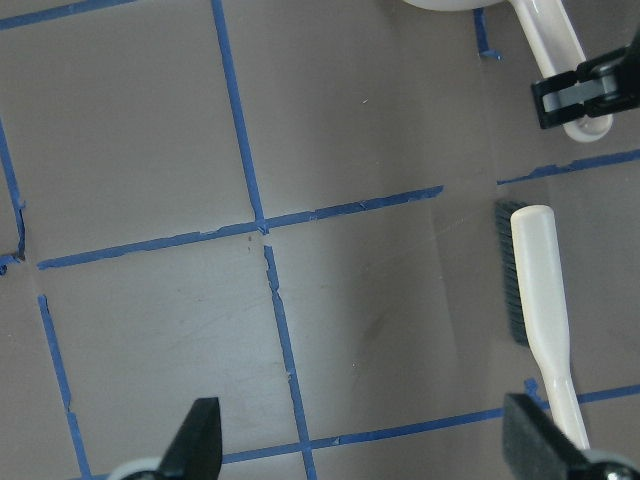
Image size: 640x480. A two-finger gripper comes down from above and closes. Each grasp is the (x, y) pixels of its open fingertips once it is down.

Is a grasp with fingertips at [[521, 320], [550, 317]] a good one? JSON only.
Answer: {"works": false, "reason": "too_narrow"}

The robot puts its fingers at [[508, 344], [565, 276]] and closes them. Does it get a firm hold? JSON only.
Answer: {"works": true}

